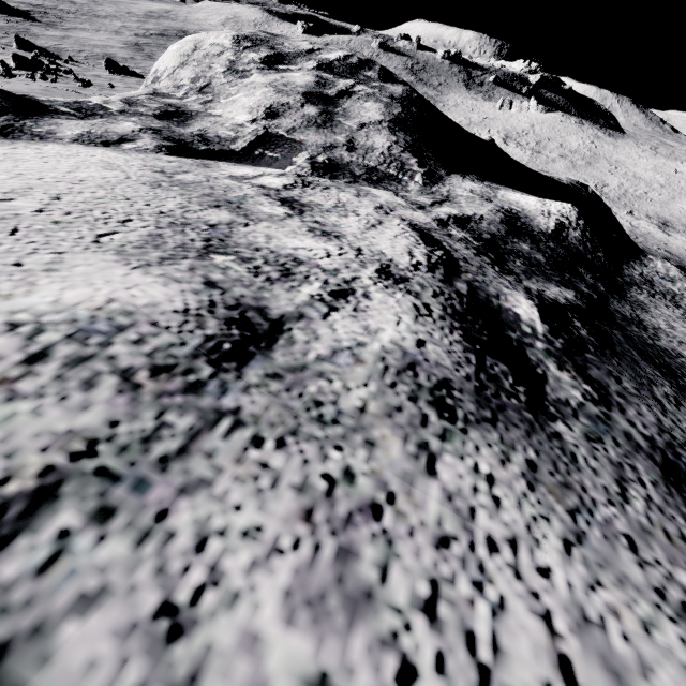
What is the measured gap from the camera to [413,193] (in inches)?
118

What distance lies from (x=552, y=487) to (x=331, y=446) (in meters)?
0.52

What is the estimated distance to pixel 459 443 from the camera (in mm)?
794

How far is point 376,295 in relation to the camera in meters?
1.19

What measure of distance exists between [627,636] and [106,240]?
1.61 metres

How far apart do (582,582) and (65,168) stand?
2478 millimetres

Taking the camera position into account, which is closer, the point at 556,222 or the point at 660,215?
the point at 556,222

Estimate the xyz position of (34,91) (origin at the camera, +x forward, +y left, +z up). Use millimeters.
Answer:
(8586, 7714, 6292)

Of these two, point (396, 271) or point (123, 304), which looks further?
point (396, 271)

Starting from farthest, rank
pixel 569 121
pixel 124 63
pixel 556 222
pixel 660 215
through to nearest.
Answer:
pixel 569 121
pixel 124 63
pixel 660 215
pixel 556 222

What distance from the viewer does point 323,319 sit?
3.43 feet

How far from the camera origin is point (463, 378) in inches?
38.8

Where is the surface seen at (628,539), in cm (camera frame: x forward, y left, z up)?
(74, -62, -43)

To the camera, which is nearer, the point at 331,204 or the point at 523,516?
the point at 523,516

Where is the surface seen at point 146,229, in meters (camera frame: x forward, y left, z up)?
(1.28, 0.73, 0.42)

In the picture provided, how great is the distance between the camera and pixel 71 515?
0.51 metres

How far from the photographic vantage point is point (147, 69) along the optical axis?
45.8 m

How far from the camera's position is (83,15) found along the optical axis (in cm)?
6919

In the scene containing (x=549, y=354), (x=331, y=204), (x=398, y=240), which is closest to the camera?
(x=549, y=354)

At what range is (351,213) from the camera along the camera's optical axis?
185 centimetres

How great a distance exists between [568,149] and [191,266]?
69.4 m

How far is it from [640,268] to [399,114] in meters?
3.01

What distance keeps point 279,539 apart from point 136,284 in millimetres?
780
